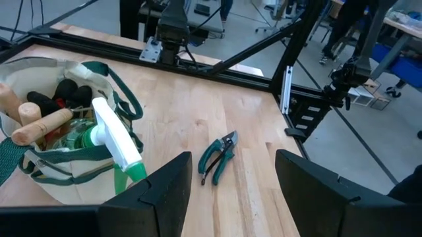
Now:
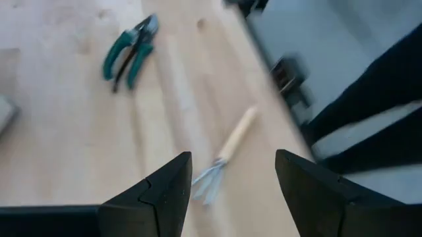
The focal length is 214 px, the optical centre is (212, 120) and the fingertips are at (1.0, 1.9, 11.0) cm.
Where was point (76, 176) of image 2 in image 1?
out of view
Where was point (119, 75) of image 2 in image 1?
[207, 171]
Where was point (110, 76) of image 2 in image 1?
[202, 170]
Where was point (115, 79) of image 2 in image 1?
[205, 174]
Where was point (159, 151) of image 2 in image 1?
out of view
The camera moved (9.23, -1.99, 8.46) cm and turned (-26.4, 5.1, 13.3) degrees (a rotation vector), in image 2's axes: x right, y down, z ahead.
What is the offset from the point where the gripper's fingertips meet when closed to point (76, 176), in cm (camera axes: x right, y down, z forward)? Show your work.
Same point in image 1: out of view, so can't triangulate
Depth ≈ 24.6 cm
Right of the camera ≈ -15.9 cm
Down from the camera ≈ 6.5 cm
From the fingertips = (right, down, depth) − fingertips = (-15.9, 6.5, 24.6) − (1.0, 1.9, 11.0) = (-16.9, 4.6, 13.6) cm
Would the fingertips close on that exact spot? no
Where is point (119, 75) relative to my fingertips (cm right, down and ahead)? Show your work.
Same point in image 1: (207, 171)
Lens distortion: small
With the camera's turn undone = (207, 171) rotated by (26.4, -5.1, -13.3) degrees = (188, 74)
Shift in x = 188 − 119 = 69 px
Pixels from centre = 188 − 212 = -24 px
Depth = (focal length × move right − pixels from centre × move ahead) ÷ shift = (214 × 9.23 − (-24) × 8.46) ÷ 69 = (1975.22 − (-203.04)) ÷ 69 = 2178.26 ÷ 69 = 31.6 cm
Right of the camera ≈ -13.9 cm
Down from the camera ≈ -6.8 cm
From the fingertips = (right, down, depth) − fingertips = (-13.9, -6.8, 31.6) − (1.0, 1.9, 11.0) = (-14.9, -8.7, 20.6) cm
Would the fingertips close on that exact spot? no
